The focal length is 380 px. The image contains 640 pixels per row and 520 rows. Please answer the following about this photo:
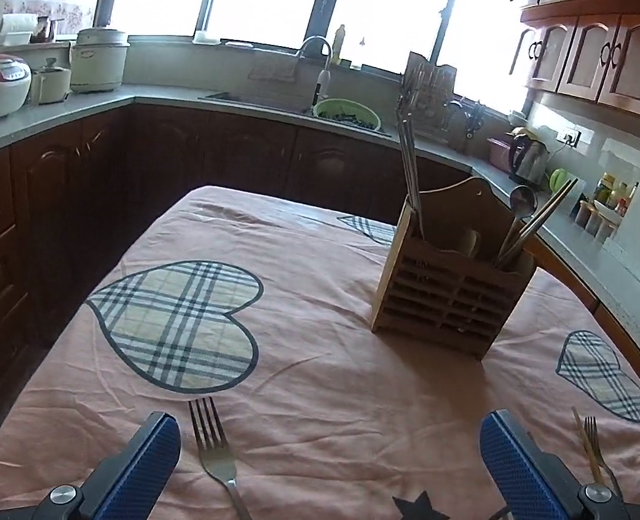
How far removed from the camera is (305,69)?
2.061 m

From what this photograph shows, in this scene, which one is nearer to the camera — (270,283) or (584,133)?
(270,283)

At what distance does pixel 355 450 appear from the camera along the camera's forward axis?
29.1 centimetres

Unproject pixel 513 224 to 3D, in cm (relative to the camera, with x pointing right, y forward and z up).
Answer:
(22.3, 40.9, 4.7)

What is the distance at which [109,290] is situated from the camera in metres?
0.393

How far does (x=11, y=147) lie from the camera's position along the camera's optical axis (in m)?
0.810

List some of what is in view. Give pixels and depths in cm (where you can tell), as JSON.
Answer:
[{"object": "steel fork", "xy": [241, 508], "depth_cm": 22.6}, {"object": "pink cloth", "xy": [324, 366], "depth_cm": 37.2}, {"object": "spoon", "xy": [522, 203]}, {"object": "wooden utensil holder", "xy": [450, 292], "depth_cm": 41.6}]

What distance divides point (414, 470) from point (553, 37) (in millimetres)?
2150

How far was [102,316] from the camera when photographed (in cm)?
35.3

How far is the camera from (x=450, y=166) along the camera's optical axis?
1.643 m

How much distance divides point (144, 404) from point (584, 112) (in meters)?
2.028

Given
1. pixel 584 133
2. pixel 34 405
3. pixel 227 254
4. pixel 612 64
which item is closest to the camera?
pixel 34 405

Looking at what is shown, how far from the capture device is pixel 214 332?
375 mm

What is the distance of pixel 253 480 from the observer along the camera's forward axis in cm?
24.7

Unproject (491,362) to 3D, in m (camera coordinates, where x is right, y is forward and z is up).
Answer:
(0.218, 0.443, -0.125)

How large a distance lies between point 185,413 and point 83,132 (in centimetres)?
133.6

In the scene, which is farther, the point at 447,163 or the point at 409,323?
the point at 447,163

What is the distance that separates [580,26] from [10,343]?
2.568 metres
